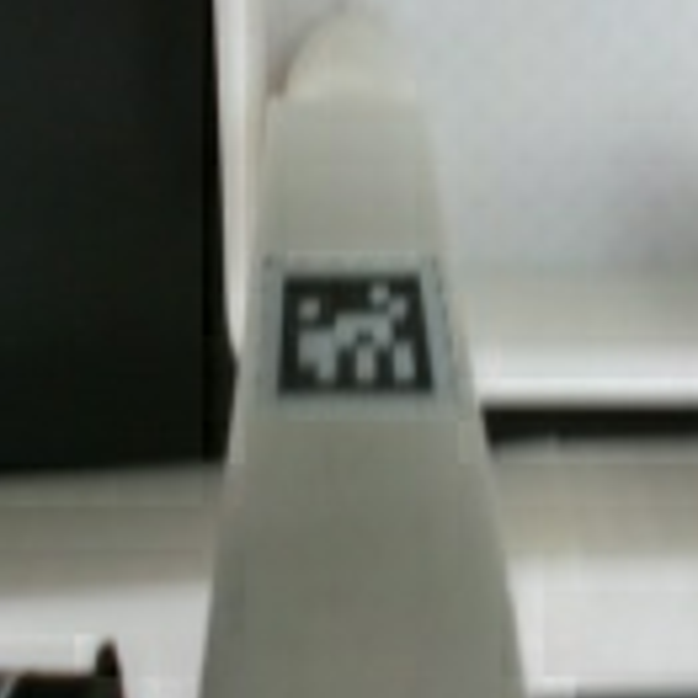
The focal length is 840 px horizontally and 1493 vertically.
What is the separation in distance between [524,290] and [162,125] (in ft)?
0.297

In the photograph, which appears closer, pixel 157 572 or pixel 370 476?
pixel 370 476

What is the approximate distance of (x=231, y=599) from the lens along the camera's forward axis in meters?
0.086

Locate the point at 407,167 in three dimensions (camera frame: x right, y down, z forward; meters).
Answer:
(0.010, -0.018, 0.144)

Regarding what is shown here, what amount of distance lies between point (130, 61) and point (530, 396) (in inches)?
4.24

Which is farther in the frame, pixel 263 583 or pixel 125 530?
pixel 125 530

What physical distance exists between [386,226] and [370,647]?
2.24 inches

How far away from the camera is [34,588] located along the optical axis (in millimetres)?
204

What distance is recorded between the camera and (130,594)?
0.202 m

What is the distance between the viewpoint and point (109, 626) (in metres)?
0.202

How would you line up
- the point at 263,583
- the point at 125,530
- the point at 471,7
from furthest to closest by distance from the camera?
the point at 125,530 > the point at 471,7 > the point at 263,583

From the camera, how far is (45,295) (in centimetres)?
21.4

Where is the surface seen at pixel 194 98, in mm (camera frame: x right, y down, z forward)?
(-36, -33, 201)

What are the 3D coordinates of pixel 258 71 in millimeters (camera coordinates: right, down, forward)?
(-20, -35, 191)

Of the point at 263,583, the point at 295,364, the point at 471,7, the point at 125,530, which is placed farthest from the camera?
the point at 125,530

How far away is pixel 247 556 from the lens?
90mm

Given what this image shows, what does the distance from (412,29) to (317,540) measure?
0.116m

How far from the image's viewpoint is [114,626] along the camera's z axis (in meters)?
0.201

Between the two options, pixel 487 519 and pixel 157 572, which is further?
pixel 157 572

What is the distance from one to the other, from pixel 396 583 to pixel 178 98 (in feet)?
0.429

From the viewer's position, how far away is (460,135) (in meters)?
0.198

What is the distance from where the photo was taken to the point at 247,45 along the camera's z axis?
0.185 meters
